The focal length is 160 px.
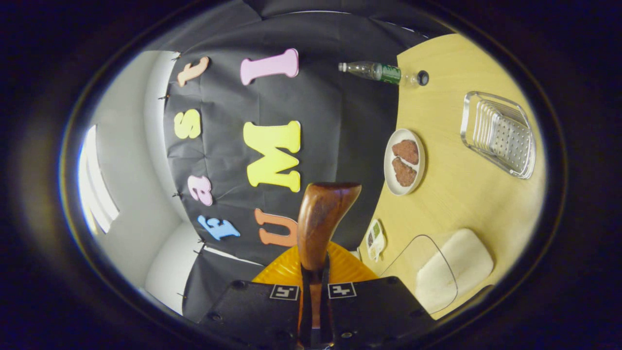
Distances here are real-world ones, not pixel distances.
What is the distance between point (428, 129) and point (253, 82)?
731mm

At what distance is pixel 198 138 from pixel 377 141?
0.98m

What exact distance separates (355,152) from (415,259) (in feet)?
1.71

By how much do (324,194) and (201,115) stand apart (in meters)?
0.96

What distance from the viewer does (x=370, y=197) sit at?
0.71m

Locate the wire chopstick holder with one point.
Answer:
(497, 133)

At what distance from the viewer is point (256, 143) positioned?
70.5cm

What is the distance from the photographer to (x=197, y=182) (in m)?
0.87

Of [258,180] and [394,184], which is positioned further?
[258,180]

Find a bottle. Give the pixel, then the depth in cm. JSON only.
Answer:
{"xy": [381, 71], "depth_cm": 27.9}

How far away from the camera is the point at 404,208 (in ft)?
1.40

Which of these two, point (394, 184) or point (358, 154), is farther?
point (358, 154)

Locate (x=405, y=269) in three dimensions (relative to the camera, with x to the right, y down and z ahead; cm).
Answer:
(27.5, 30.4, 32.4)

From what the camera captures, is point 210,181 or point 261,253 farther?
point 261,253

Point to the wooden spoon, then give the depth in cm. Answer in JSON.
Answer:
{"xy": [320, 219], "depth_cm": 8.3}

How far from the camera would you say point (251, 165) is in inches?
29.92

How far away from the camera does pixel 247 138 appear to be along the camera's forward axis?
2.293 feet

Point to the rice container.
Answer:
(449, 270)

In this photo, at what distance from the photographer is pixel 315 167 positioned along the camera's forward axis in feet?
2.30

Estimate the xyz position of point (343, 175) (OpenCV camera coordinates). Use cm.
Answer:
(14.3, -1.6, 69.1)

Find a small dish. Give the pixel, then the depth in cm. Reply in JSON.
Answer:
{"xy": [375, 238], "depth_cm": 60.2}

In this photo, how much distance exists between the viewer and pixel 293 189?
0.78m
